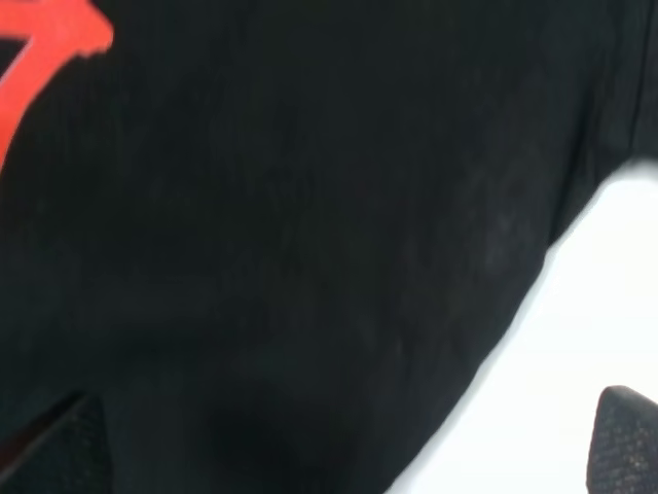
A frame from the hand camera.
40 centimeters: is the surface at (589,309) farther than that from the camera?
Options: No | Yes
No
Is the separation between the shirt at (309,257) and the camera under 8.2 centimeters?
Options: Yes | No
No
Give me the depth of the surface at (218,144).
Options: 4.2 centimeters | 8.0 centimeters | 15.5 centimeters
15.5 centimeters
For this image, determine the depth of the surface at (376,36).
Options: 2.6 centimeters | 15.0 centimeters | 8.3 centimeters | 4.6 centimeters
15.0 centimeters
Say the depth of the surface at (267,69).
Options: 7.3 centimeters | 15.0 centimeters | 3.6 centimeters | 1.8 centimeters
15.0 centimeters
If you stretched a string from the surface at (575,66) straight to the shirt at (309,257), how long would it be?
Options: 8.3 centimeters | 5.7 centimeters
8.3 centimeters
